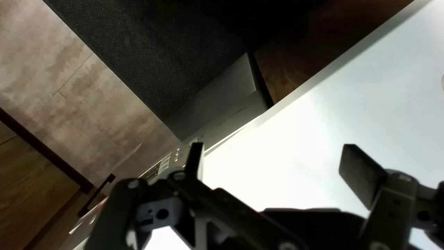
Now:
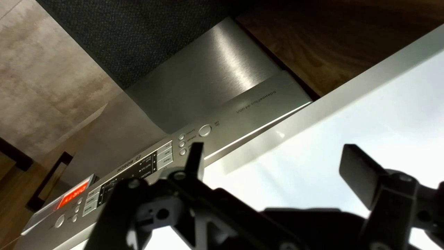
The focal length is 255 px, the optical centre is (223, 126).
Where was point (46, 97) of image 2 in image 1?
[104, 131]
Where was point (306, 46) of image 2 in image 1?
[285, 69]
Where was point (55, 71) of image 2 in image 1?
[111, 109]
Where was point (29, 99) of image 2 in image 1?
[92, 134]
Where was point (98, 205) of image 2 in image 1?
hidden
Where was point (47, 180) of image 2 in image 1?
[95, 195]
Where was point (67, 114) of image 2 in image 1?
[119, 145]
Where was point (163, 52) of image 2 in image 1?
[195, 87]
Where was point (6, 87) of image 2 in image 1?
[76, 125]
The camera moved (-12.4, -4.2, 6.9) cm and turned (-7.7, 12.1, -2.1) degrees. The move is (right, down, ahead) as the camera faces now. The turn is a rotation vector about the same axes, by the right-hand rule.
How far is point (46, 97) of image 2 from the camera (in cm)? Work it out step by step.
Match in image 1: (104, 131)
Lens distortion: small
With the camera's turn undone = (104, 131) rotated by (7.7, -12.1, 2.1) degrees = (29, 89)
Disparity in x = 29 − 46 = -17 px
Pixels from centre = 29 − 223 = -194 px
Depth = (focal length × move right − pixels from centre × move ahead) ÷ disparity = (255 × (-12.4) − (-194) × 6.9) ÷ (-17) = (-3162 − (-1338.6)) ÷ (-17) = -1823.4 ÷ (-17) = 107.3 cm
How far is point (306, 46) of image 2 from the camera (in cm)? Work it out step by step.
Match in image 1: (285, 69)
Lens distortion: small
With the camera's turn undone = (285, 69) rotated by (7.7, -12.1, 2.1) degrees = (234, 35)
Disparity in x = 234 − 306 = -72 px
Pixels from centre = 234 − 223 = 11 px
Depth = (focal length × move right − pixels from centre × move ahead) ÷ disparity = (255 × (-12.4) − 11 × 6.9) ÷ (-72) = (-3162 − 75.9) ÷ (-72) = -3237.9 ÷ (-72) = 45.0 cm
